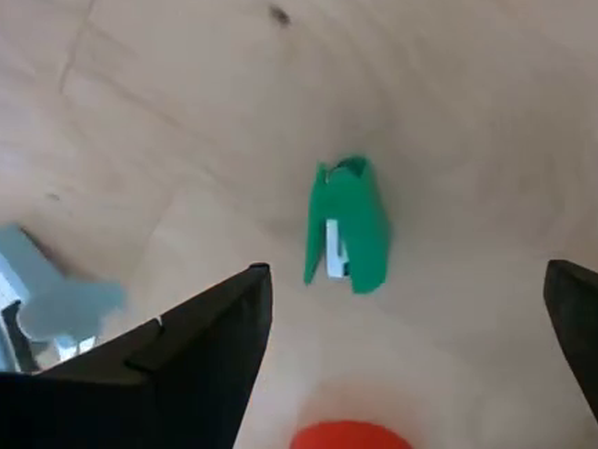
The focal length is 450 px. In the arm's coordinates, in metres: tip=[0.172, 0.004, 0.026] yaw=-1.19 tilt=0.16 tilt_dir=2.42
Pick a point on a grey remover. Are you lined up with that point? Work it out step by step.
Grey remover: at (17, 290)
Spot straight below the gripper: (413, 221)
Offset right in the image: about -0.130 m
Offset up in the image: about -0.026 m
Image right, in the arm's axes = (cos(yaw), sin(yaw)) = (cos(-1.19), sin(-1.19)) = (0.372, -0.928)
Image up, in the arm's axes = (-sin(yaw), cos(yaw)) = (0.928, 0.372)
Move = offset right * image right + offset up * image up = -0.130 * (0.372, -0.928) + (-0.026) * (0.928, 0.372) = (-0.072, 0.111) m
New position = tip + move = (0.172, 0.004) + (-0.072, 0.111) = (0.100, 0.115) m
Length of the move = sqrt((-0.072)^2 + 0.111^2) = 0.132 m
Lined up (within 0.02 m)? 0.132 >= 0.02, so no
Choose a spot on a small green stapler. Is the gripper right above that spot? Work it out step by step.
Small green stapler: at (344, 223)
Spot straight below the gripper: (413, 221)
Offset right in the image: about -0.019 m
Offset up in the image: about 0.006 m
Image right, in the arm's axes = (cos(yaw), sin(yaw)) = (cos(-1.19), sin(-1.19)) = (0.372, -0.928)
Image up, in the arm's axes = (-sin(yaw), cos(yaw)) = (0.928, 0.372)
Move = offset right * image right + offset up * image up = -0.019 * (0.372, -0.928) + 0.006 * (0.928, 0.372) = (-0.001, 0.020) m
New position = tip + move = (0.172, 0.004) + (-0.001, 0.020) = (0.171, 0.024) m
Length of the move = sqrt((-0.001)^2 + 0.020^2) = 0.02002 m
Lined up (within 0.02 m)? 0.02002 >= 0.02, so no
